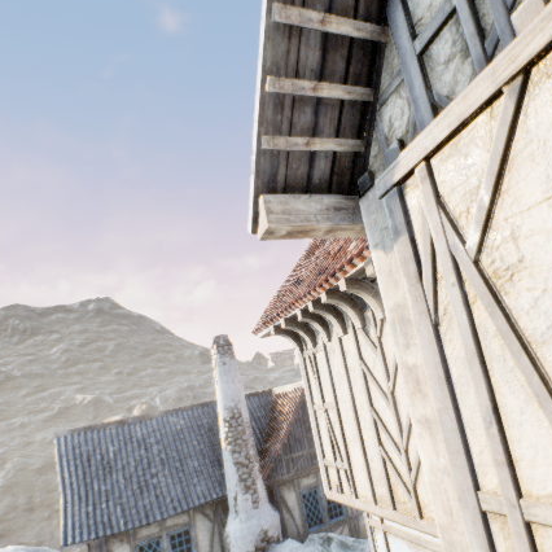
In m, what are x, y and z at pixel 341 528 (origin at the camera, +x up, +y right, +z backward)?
(-8.90, 2.32, -13.66)

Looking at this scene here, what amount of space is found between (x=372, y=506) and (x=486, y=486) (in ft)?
12.2

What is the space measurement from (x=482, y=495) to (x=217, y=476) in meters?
13.1

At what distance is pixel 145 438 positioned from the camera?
47.2 ft

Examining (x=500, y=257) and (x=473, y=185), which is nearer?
(x=500, y=257)

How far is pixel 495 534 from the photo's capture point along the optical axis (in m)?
1.93

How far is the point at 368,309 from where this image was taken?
16.3 ft

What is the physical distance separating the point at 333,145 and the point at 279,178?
463 mm

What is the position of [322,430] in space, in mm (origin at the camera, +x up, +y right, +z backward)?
(-2561, 774, -6555)

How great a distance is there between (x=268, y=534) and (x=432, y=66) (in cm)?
1313

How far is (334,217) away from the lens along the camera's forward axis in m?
3.14

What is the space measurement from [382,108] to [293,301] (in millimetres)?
3285

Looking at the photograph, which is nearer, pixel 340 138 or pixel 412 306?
pixel 412 306

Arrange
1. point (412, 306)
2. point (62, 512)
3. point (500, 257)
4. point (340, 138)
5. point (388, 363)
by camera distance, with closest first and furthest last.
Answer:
point (500, 257) < point (412, 306) < point (340, 138) < point (388, 363) < point (62, 512)

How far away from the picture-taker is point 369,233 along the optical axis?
2867 millimetres

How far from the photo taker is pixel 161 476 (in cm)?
1323

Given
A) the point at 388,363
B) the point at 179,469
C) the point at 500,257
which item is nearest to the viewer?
the point at 500,257

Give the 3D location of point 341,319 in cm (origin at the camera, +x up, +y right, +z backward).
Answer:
(-62, 92, -559)

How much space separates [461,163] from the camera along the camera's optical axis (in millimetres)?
2056

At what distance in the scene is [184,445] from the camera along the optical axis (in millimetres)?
14333

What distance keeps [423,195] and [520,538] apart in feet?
5.92

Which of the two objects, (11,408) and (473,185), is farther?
(11,408)

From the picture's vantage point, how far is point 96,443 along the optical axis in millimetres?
13927
